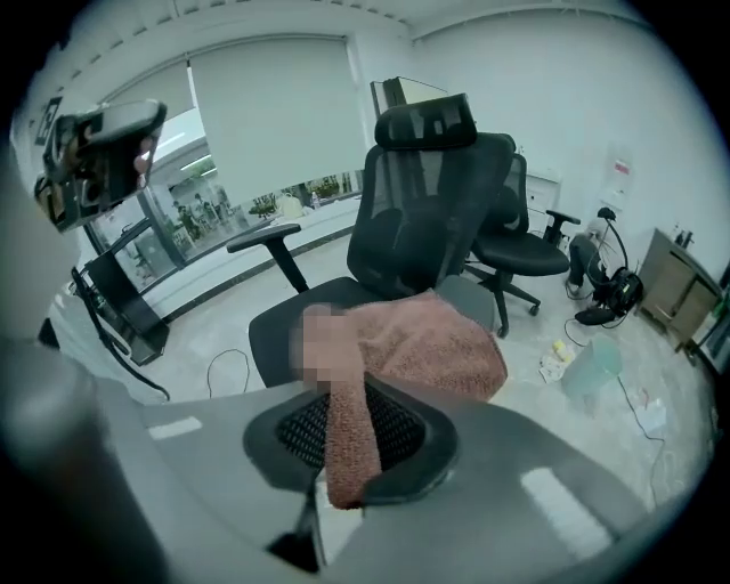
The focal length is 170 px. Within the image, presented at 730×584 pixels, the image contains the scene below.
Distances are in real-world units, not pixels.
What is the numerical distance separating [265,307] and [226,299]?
1.998 feet

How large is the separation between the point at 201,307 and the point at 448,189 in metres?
2.347

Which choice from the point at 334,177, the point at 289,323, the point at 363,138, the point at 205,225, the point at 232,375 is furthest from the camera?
the point at 334,177

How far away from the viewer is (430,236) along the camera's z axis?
456 mm

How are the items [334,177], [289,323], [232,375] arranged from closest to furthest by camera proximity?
[289,323] → [232,375] → [334,177]

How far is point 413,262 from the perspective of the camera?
0.508 m

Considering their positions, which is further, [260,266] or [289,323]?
[260,266]

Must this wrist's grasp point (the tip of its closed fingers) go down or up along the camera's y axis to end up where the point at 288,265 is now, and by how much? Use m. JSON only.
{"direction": "up", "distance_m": 0.135}

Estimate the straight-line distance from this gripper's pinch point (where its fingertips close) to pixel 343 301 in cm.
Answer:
49.7

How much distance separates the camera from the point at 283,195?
6.058 ft

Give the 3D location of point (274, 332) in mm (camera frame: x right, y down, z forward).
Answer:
(-273, 141, 508)

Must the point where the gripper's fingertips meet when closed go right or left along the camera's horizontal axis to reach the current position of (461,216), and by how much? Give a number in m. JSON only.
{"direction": "right", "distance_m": 0.267}

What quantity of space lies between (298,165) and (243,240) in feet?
5.792

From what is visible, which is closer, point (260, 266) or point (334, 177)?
point (260, 266)

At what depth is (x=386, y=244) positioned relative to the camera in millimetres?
578

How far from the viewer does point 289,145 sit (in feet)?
4.903

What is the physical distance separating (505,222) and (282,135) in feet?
7.349

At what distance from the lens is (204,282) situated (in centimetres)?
153.2

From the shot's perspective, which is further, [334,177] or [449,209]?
[334,177]

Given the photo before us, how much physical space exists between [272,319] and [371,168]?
2.207 feet

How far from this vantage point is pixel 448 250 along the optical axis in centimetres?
42.2

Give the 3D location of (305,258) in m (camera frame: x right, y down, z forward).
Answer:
(-0.658, -0.357, 1.997)

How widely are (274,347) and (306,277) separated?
1.280m

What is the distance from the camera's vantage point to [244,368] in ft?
3.186

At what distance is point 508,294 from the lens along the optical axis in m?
1.061

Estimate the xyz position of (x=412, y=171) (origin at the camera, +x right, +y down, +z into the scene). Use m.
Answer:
(0.164, -0.368, 0.472)

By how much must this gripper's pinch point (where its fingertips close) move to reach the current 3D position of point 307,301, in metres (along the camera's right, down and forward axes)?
(-0.183, -0.004, 0.500)
